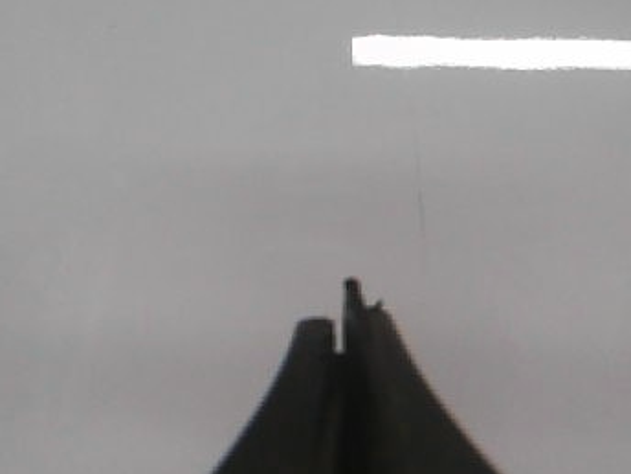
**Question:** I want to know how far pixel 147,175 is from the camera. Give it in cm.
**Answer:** 32.4

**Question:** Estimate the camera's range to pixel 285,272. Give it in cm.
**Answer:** 32.2

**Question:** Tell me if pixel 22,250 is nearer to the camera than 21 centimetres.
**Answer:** No

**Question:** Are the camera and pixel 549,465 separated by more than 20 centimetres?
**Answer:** Yes

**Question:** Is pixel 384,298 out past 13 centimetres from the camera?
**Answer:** Yes

